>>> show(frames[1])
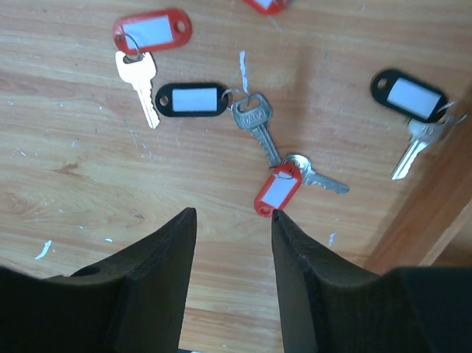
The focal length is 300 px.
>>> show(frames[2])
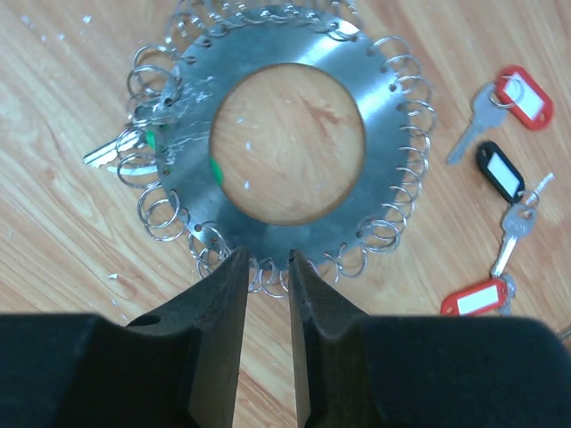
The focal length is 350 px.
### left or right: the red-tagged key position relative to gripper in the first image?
left

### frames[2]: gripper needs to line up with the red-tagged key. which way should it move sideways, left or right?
right

